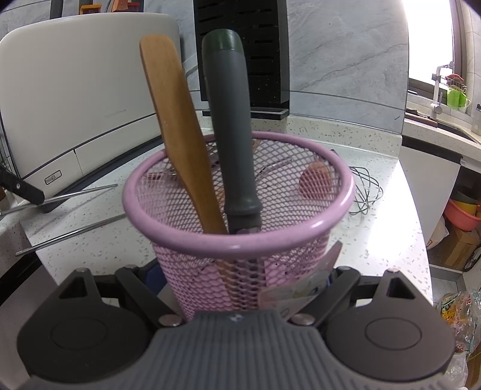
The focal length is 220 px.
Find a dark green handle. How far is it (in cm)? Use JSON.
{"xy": [222, 52], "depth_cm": 8.3}
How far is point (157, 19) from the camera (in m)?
0.30
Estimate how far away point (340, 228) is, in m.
0.19
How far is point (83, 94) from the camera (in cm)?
24.0
